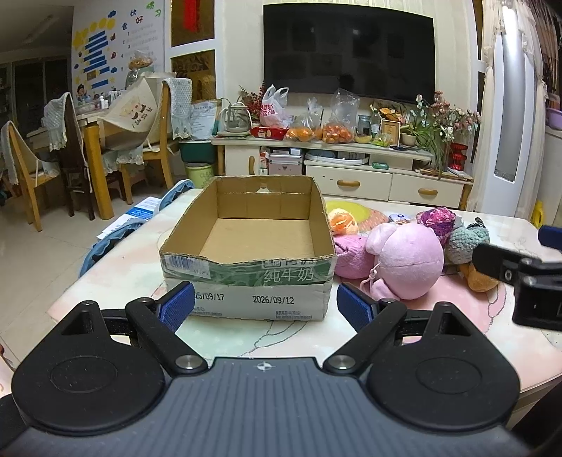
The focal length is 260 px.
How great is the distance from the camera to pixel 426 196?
1188 millimetres

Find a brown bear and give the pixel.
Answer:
(479, 279)

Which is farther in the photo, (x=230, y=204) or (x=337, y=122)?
(x=337, y=122)

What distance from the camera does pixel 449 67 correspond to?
104.6 cm

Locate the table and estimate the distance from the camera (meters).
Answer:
(287, 334), 0.284 meters

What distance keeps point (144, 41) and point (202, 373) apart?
302.8 centimetres

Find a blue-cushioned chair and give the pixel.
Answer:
[116, 236]

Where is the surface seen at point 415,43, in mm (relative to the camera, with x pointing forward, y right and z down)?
(1032, 788, -1126)

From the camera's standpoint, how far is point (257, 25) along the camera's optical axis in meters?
1.399

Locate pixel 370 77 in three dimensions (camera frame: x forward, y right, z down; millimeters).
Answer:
(1241, 543, -948)

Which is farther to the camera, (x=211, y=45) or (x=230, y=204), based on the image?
(x=211, y=45)

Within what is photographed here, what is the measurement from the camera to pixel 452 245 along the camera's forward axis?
0.339 m

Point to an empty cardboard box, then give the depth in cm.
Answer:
[253,242], 43.8 cm

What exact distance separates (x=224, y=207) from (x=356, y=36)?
56.45 inches

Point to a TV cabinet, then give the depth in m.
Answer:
(351, 168), 1.292 m

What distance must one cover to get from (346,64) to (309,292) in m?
1.521

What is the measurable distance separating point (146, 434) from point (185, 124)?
5.092ft

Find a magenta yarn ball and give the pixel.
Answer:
(437, 218)

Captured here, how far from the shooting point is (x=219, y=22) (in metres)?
1.487

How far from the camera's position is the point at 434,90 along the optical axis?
1.107 metres

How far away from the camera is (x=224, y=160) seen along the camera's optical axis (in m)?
1.527

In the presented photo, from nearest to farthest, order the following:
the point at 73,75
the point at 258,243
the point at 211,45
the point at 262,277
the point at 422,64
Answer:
the point at 262,277
the point at 258,243
the point at 422,64
the point at 211,45
the point at 73,75

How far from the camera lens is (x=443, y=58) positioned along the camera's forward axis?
3.405ft
